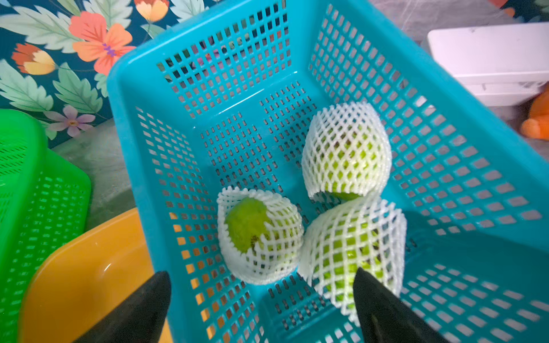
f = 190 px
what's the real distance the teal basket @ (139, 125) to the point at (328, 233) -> 198 mm
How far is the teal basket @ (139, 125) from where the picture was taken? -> 186 mm
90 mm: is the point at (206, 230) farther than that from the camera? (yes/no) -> yes
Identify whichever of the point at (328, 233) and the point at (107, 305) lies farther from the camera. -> the point at (107, 305)
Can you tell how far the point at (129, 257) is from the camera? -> 237 mm
